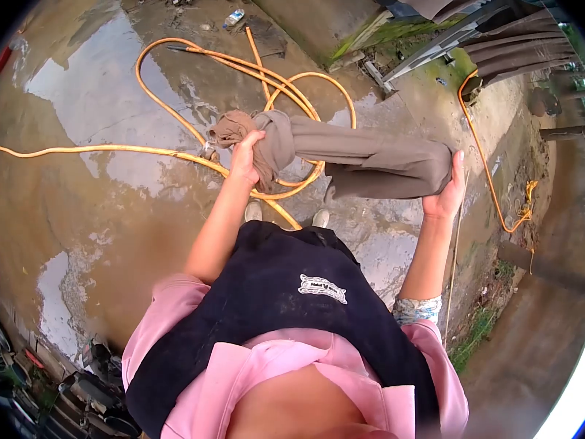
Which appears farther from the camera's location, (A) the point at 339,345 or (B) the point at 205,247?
(B) the point at 205,247

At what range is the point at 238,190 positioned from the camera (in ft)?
1.338

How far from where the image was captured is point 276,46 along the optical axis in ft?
3.845

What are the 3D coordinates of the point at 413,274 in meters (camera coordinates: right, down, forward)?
(0.218, 0.097, 0.355)

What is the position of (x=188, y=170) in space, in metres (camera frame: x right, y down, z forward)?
(-0.619, -0.296, 1.211)

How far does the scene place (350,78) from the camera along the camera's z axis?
4.326 feet

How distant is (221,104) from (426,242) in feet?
4.257

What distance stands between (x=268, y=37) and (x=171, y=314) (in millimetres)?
1643

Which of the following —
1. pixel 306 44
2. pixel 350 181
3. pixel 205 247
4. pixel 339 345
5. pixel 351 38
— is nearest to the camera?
pixel 339 345

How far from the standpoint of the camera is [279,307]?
0.731 feet

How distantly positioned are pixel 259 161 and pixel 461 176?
0.368 metres

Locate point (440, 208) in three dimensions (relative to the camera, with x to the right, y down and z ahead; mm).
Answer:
(238, -21, 304)

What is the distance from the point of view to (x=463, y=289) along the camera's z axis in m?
1.875

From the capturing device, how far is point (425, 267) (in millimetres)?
333

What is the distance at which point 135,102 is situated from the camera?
106.0 cm

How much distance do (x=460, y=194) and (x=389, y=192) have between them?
151 mm

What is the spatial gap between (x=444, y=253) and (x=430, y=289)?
68 mm

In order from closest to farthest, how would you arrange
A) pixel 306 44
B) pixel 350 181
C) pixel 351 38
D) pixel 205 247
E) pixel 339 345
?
pixel 339 345
pixel 205 247
pixel 350 181
pixel 351 38
pixel 306 44

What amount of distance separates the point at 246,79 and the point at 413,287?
1.387m

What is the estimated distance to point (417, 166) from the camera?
307mm

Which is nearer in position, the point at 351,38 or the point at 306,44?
the point at 351,38

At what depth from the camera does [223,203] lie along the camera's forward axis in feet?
1.307
